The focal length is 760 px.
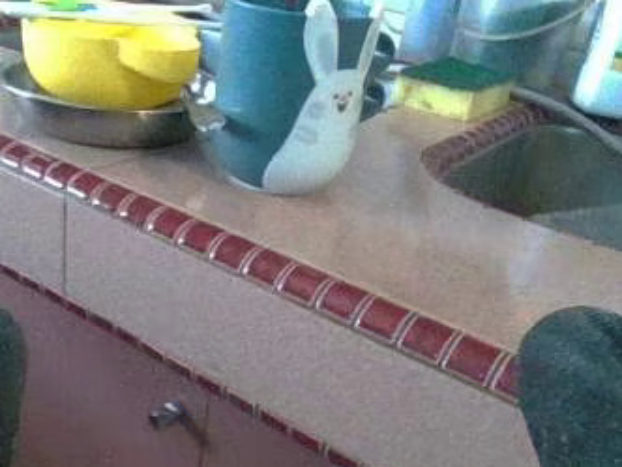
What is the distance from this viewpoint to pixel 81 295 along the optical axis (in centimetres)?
41.9

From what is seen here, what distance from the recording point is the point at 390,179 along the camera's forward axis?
0.477 meters

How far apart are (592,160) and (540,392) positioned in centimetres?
66.6

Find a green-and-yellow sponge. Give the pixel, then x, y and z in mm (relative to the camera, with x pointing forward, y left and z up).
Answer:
[454, 87], at (638, -112, 115)

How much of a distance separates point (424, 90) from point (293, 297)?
35.6 cm

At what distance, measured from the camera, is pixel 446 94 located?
0.638 metres

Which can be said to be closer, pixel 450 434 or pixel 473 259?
pixel 450 434

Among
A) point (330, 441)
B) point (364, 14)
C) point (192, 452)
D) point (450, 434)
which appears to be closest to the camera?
point (450, 434)

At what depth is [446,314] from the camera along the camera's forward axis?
0.328 meters

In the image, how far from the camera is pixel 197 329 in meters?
0.374

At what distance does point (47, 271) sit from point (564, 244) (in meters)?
0.289

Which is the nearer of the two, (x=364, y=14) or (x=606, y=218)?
(x=364, y=14)

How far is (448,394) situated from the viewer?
0.995 feet

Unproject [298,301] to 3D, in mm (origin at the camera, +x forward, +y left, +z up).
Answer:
(336, 6, -30)

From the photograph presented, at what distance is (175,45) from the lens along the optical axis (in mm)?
438

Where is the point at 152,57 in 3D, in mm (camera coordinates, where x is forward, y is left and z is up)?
(429, 90, 99)

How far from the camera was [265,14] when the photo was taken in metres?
0.380

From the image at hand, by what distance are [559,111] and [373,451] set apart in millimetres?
474
